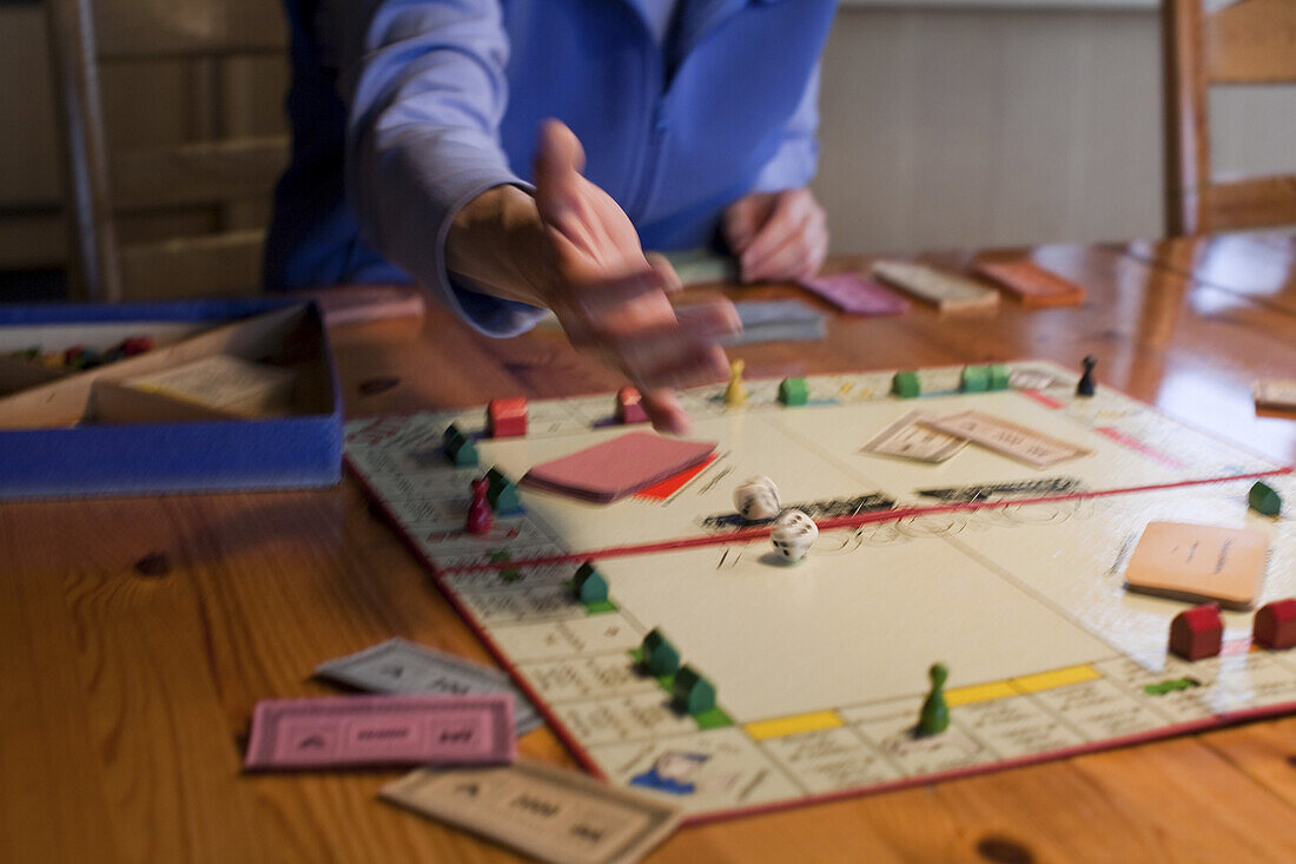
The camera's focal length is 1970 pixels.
What is the distance between the camera and the pair of dice at [769, 507]?
Options: 136.6 centimeters | 61.8 centimeters | 41.6 centimeters | 91.9 centimeters
Answer: 91.9 centimeters
Estimate the real-world distance between the beige card on board at [1199, 564] and the pair of dice at [769, 507].
Options: 10.0 centimeters | 19.4 centimeters
Answer: 19.4 centimeters
Please determine whether the pink banknote at [384, 732] is closer to the camera than the beige card on board at [1199, 564].
Options: Yes | No
Answer: Yes
Distance of point [410, 566] relative to the pink banknote at [384, 732]?
Options: 7.0 centimeters | 3.3 centimeters | 31.6 centimeters | 14.9 centimeters
Answer: 14.9 centimeters
